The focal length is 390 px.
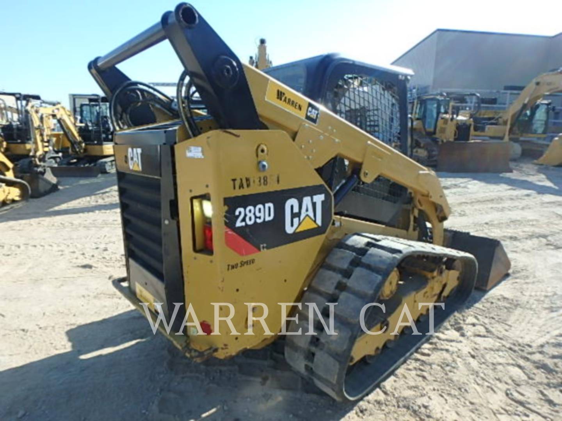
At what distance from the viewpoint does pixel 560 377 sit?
2.79 metres

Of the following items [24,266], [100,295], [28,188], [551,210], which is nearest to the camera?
[100,295]

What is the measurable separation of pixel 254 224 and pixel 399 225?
194 cm

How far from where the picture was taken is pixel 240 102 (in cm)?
199

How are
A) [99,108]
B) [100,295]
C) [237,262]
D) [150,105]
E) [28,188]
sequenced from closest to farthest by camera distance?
[237,262] → [150,105] → [100,295] → [28,188] → [99,108]

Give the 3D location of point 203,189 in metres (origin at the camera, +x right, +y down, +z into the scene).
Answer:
(-0.40, -0.11, 2.00)

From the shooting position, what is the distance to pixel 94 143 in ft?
47.9

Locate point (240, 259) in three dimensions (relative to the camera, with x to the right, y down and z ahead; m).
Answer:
(-0.22, 0.26, 2.07)

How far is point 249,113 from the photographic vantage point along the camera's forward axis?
2.04 m

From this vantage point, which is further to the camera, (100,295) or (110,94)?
(100,295)

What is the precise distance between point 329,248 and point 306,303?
0.43 meters

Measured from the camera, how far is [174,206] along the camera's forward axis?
2.23 metres

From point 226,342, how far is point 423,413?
1348 mm

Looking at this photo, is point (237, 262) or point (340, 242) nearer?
point (237, 262)

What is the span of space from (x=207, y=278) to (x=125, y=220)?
1196 millimetres

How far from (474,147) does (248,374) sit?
1278cm

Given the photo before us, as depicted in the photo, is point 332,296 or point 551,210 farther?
point 551,210

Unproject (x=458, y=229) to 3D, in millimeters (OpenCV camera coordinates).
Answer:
(2941, 320, 6414)

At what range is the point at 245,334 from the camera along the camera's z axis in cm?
223

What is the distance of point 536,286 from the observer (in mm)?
4262

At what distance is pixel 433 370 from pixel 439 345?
359 millimetres

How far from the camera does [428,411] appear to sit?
2.46m

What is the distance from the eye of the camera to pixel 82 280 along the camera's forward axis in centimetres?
455
